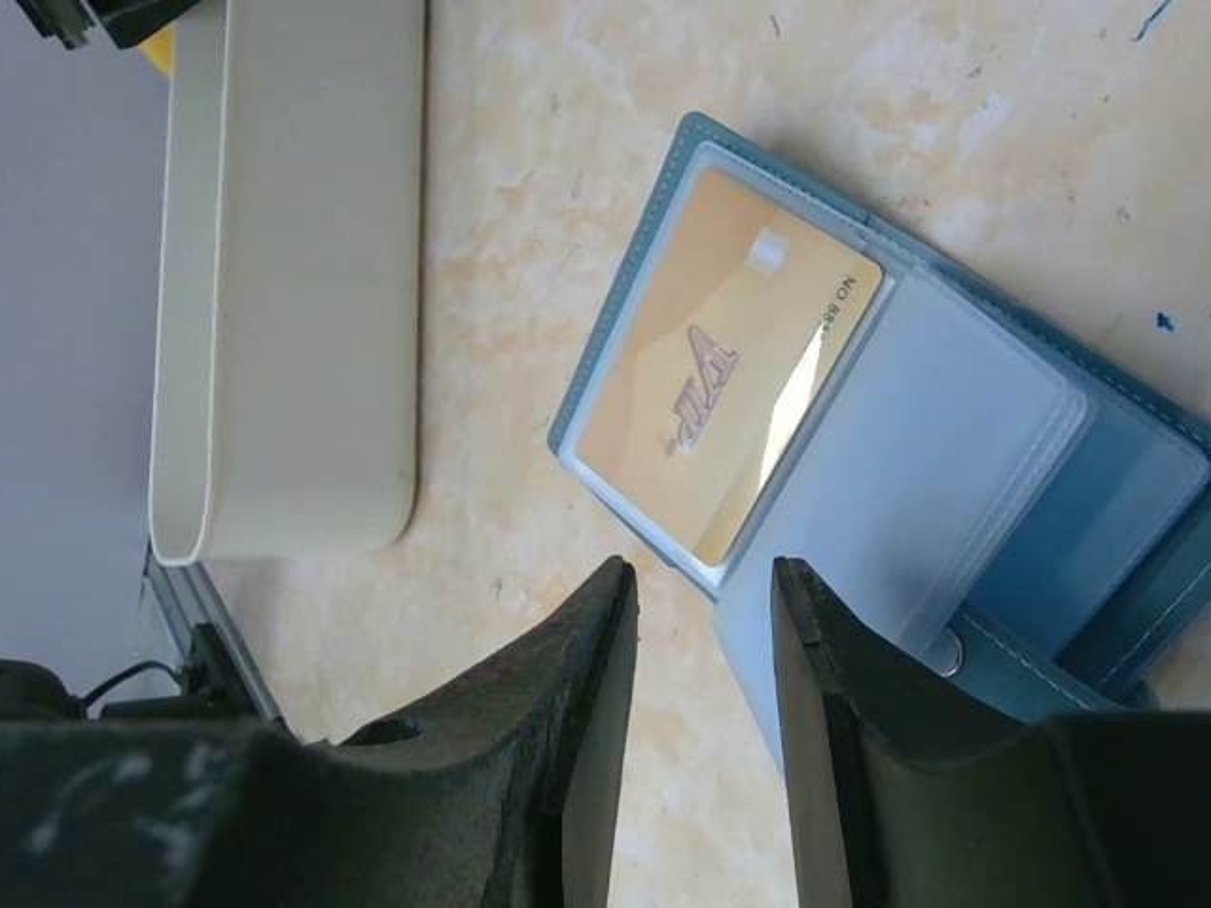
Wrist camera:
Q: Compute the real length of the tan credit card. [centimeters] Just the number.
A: 8.5
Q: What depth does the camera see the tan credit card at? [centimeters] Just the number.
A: 19.3
